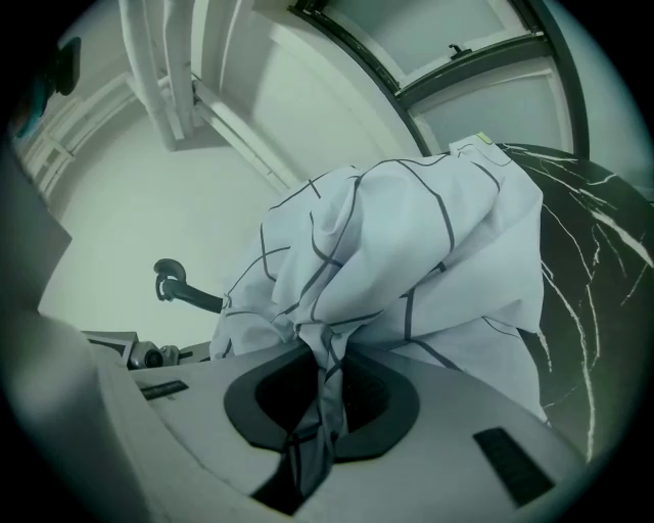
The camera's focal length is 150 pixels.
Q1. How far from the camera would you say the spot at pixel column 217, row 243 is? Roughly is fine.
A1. about 43 in

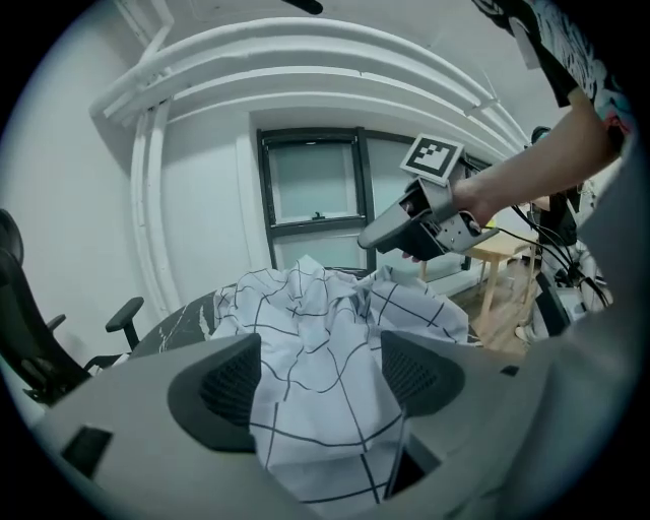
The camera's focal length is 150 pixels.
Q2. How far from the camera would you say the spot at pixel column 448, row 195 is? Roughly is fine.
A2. about 5 in

